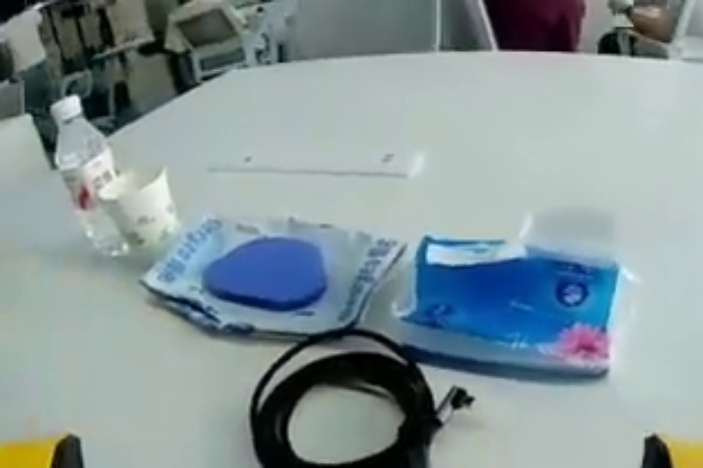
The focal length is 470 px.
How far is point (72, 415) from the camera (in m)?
0.304
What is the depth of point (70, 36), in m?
4.657
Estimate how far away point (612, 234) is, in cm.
38.1
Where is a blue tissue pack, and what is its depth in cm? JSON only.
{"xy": [493, 301], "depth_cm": 29.8}
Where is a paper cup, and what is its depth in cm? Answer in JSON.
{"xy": [135, 200], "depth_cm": 42.7}
